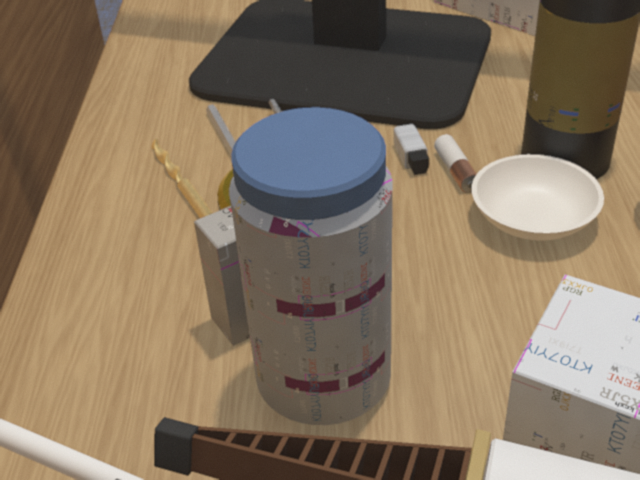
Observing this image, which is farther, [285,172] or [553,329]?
[553,329]

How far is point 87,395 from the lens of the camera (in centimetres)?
45.9

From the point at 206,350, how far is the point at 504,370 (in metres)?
0.160

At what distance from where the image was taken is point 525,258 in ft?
1.719

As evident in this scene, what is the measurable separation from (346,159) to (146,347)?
0.620 feet

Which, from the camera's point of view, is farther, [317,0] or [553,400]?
[317,0]

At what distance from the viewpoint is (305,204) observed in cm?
34.4

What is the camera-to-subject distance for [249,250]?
14.65 inches

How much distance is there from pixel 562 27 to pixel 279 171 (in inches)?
9.69

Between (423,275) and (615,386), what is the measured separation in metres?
0.168

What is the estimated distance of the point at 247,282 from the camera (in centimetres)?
39.1

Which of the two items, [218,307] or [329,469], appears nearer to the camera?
[329,469]

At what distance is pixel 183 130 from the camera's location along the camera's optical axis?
65.0cm

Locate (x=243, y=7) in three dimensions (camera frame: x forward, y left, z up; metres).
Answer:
(0.804, 0.070, 0.214)

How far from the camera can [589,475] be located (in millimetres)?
267

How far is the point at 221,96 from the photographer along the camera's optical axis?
2.200 feet

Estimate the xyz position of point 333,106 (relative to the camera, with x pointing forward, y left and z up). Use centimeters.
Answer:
(64.7, -1.0, 9.9)
